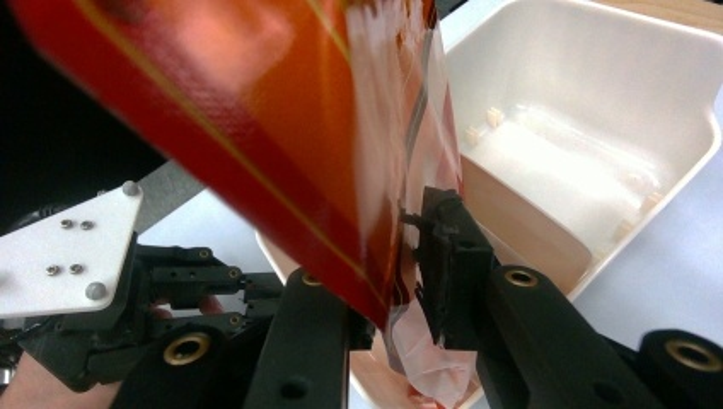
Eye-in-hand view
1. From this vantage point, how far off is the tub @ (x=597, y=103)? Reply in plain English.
The estimated depth of the tub @ (x=597, y=103) from the camera is 24.6 cm.
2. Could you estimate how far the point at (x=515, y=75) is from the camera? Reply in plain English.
The camera is separated from the point at (x=515, y=75) by 27.8 cm.
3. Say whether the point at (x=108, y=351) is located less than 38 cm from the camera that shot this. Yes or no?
yes
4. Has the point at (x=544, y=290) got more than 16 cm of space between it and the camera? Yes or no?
no
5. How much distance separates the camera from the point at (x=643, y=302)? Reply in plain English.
The distance between the lens and the point at (x=643, y=302) is 21.0 cm.
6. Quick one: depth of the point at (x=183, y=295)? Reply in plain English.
The estimated depth of the point at (x=183, y=295) from the camera is 22.3 cm.
